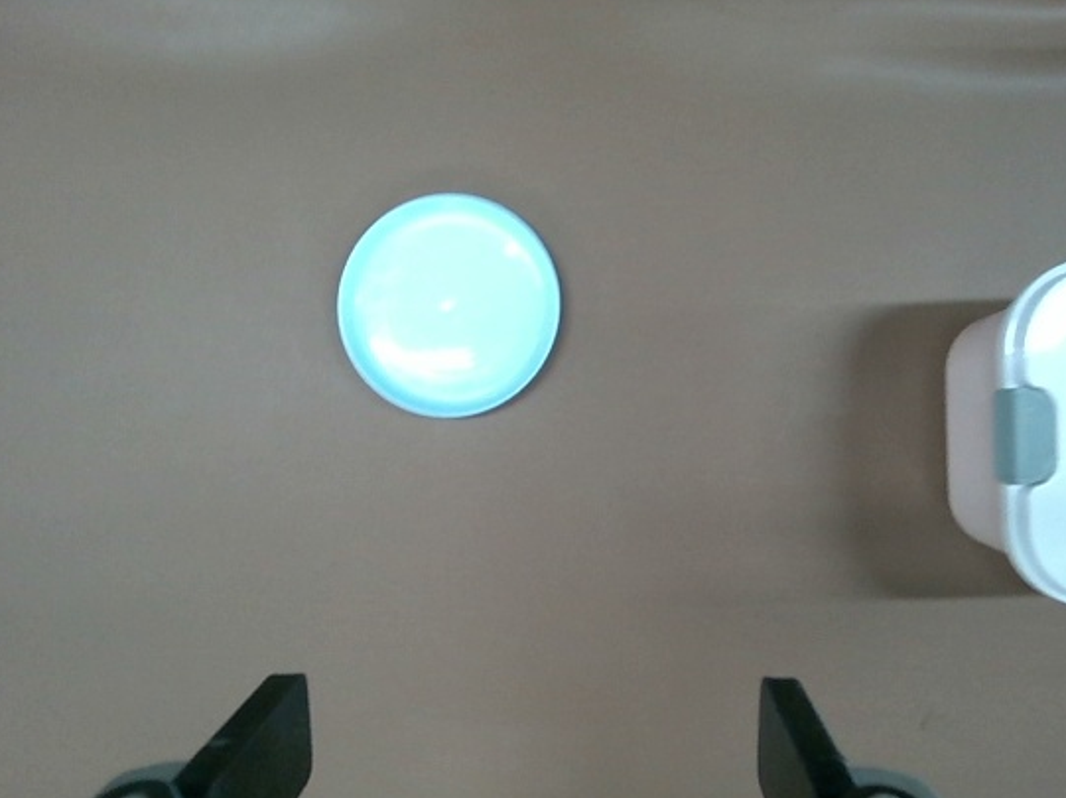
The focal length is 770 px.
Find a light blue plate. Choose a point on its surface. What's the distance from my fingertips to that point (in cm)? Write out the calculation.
Where the fingertips would meet: pixel (533, 720), depth ≈ 16.4 cm
Light blue plate: pixel (450, 300), depth ≈ 65.3 cm
Forward = object depth − fingertip depth = 65.3 − 16.4 = 48.9 cm
Right of the fingertips ≈ -10.2 cm
Down from the fingertips ≈ -17.5 cm
Straight-line distance = √(forward² + right² + down²) = √(48.9² + (-10.2)² + (-17.5)²) = 52.9 cm
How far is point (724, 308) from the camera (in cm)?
66.0
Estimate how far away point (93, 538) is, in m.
0.656
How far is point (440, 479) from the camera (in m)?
0.659
